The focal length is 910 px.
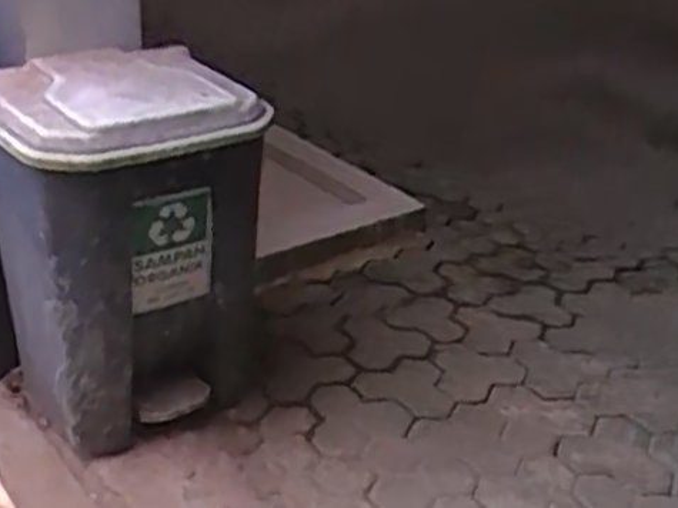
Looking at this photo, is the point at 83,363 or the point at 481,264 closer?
the point at 83,363

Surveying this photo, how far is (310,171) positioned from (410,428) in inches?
48.55

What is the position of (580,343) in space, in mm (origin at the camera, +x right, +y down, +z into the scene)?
(540, 200, 2041)

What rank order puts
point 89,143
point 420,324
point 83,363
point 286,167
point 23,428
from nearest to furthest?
point 89,143 → point 83,363 → point 23,428 → point 420,324 → point 286,167

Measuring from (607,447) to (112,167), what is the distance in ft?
3.259

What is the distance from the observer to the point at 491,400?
5.867ft

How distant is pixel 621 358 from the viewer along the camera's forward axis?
1.887 m

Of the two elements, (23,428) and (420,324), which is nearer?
(23,428)

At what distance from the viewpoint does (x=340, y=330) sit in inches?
77.18

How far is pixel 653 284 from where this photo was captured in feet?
7.451

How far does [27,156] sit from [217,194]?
1.056 ft

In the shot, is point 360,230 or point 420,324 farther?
point 360,230

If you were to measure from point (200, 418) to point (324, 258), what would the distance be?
2.492ft

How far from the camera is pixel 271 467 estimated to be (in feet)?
5.136

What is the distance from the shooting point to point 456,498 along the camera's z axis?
5.107 ft

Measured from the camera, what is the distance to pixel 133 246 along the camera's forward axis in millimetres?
1447

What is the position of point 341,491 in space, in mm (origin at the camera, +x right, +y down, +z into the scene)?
(5, 401, 1533)

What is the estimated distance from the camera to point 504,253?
2369mm

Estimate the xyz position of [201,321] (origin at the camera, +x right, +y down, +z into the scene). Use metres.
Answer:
(-0.241, 0.119, 1.592)

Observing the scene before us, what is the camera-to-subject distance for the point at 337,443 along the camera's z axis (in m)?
1.646

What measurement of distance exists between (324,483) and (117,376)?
0.396 metres

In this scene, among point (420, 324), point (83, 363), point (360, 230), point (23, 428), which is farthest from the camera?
point (360, 230)

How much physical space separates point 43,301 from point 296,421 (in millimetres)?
506
